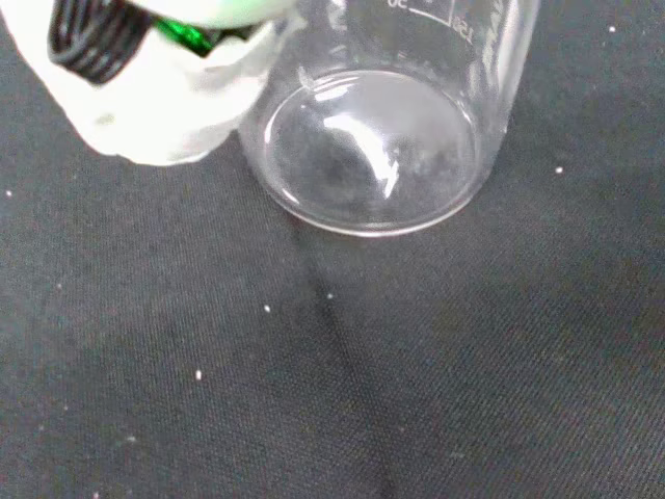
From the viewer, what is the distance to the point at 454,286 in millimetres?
140

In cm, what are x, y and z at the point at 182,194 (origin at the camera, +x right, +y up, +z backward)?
(-3.8, 1.4, -15.9)

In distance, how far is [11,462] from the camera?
0.393 ft

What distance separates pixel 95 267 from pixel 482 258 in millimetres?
88

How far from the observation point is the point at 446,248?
146mm

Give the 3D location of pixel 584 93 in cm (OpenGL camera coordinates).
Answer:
(6.9, 4.4, -17.7)

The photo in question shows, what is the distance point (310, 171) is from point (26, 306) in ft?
0.24

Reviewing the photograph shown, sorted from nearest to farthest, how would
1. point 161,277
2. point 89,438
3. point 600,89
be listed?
point 89,438, point 161,277, point 600,89

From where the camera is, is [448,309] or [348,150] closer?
[448,309]

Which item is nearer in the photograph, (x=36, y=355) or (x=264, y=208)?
(x=36, y=355)

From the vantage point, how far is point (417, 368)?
12.8 centimetres

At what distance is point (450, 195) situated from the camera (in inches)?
6.11

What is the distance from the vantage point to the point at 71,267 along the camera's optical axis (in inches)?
5.77

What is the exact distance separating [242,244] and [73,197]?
1.83 inches

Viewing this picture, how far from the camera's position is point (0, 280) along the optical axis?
145mm

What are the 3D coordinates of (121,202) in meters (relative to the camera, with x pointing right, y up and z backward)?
(-0.053, 0.012, -0.158)

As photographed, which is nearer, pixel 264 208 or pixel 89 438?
pixel 89 438

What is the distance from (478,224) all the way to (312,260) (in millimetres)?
40

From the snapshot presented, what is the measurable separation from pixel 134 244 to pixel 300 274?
4.1 centimetres

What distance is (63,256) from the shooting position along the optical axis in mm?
149

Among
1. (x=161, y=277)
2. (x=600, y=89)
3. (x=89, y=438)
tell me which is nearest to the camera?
(x=89, y=438)

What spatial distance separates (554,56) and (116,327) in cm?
14.2

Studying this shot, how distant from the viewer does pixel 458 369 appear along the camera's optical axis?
0.420 ft
